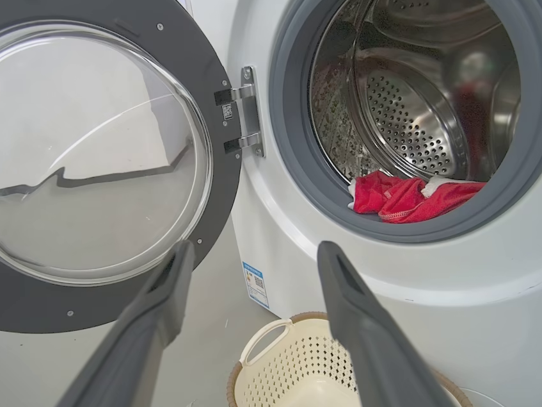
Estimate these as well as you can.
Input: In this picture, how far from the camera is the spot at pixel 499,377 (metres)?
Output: I'd estimate 0.366 m.
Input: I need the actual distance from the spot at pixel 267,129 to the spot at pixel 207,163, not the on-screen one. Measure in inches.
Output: 4.4 in
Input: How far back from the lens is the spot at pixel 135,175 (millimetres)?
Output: Somewhere near 416 mm.
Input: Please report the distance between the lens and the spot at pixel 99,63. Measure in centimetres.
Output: Depth: 36.1 cm.
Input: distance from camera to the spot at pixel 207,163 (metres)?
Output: Close to 0.472 m.
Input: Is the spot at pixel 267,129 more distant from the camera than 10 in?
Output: yep
